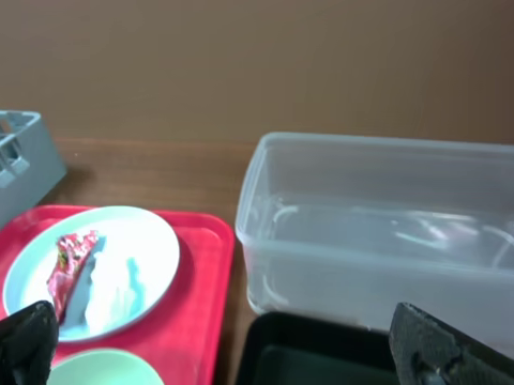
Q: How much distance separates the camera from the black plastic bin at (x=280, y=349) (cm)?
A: about 30.8 cm
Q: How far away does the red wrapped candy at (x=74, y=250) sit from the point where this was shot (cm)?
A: about 40.5 cm
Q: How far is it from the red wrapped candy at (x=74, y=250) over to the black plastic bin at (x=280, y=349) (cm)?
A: about 25.5 cm
